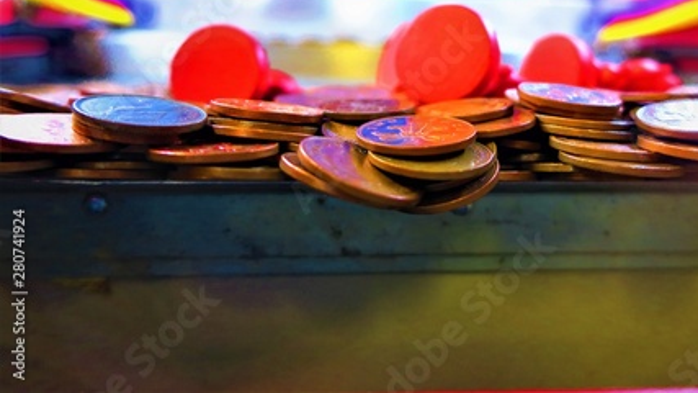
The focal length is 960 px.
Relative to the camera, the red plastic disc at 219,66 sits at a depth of 243 mm.
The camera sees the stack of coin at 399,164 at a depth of 167 mm.
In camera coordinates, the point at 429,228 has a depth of 186 mm.
